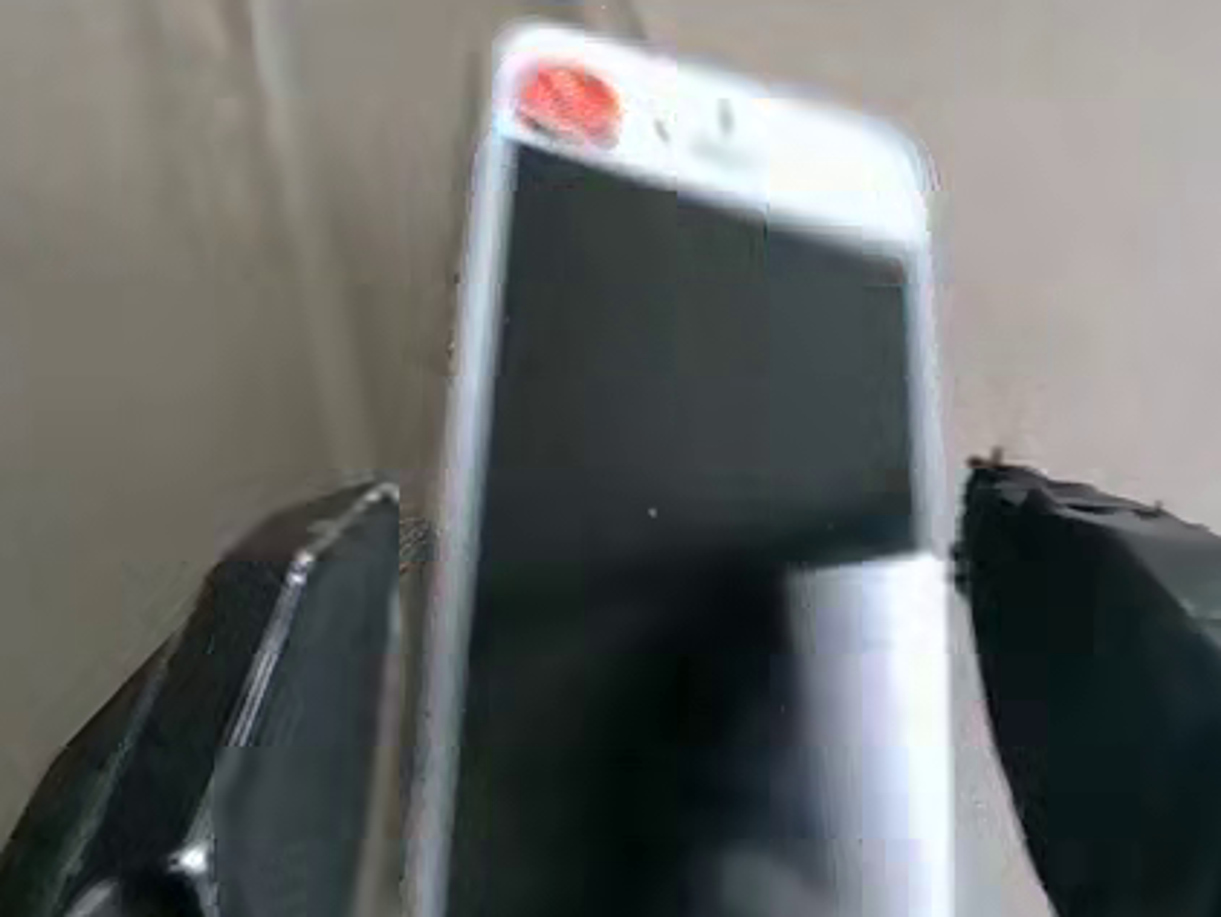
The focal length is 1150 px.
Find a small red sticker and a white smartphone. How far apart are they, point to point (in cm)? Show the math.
Small red sticker: pixel (568, 102), depth ≈ 12.5 cm
White smartphone: pixel (684, 814), depth ≈ 9.6 cm
Gap across the image ≈ 6.9 cm
Depth gap = 12.5 - 9.6 = 2.9 cm
Distance = √(gap across the image² + depth gap²) = √(6.9² + 2.9²) = 7.5 cm
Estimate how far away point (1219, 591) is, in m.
0.071
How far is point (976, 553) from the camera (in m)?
0.100
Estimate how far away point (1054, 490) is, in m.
0.092
